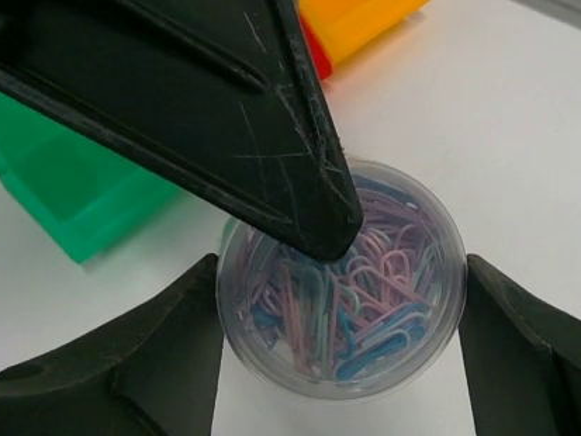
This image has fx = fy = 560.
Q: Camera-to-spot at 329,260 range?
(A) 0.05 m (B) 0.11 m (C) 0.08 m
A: B
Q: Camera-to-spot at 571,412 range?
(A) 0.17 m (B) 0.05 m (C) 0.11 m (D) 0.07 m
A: D
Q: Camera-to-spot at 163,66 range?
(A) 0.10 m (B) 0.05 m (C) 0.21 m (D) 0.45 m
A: A
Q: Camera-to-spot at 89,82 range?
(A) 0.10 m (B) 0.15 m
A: A
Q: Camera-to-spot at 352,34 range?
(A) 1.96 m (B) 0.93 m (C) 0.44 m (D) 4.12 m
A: C
